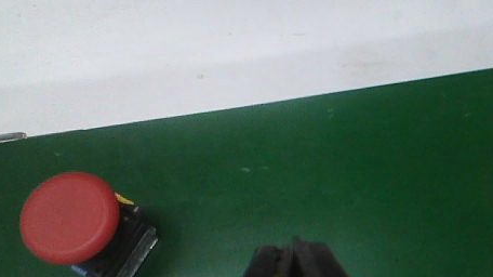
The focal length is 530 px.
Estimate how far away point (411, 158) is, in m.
0.299
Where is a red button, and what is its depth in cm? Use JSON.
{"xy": [69, 214], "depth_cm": 22.8}
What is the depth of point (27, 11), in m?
0.411
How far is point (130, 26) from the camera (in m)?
0.408
